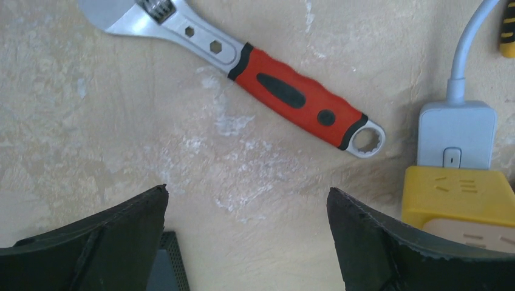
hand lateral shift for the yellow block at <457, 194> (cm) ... right by 13.1
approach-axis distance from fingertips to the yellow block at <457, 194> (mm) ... 5
